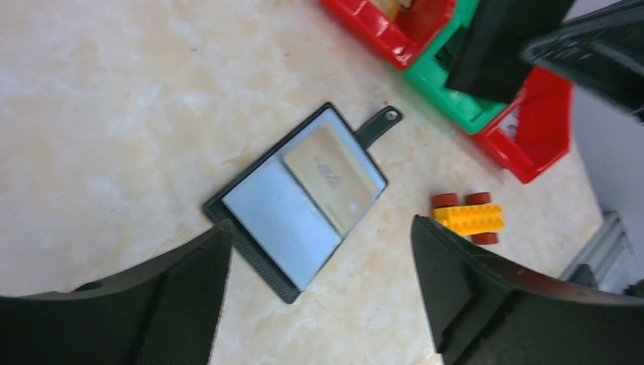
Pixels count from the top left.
- Would a move to the left bring the gripper in line with the dark card at [501, 46]?
(1) Yes (2) No
- 2
- how far forward must the claw go to be level with the gold card at [332, 177]
(1) 7 cm (2) 4 cm (3) 11 cm
- 3
- How much left-right adjustment before the fingers are lined up with the card holder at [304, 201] in centimetres? Roughly is fine.
- left by 2 cm
- What's the approach-axis offset to the dark card at [501, 46] from the fingertips?
(1) 7 cm (2) 19 cm (3) 13 cm (4) 9 cm
- 3
- From the camera, how far is the card holder?
(1) 10 cm (2) 27 cm (3) 16 cm (4) 6 cm
- 2
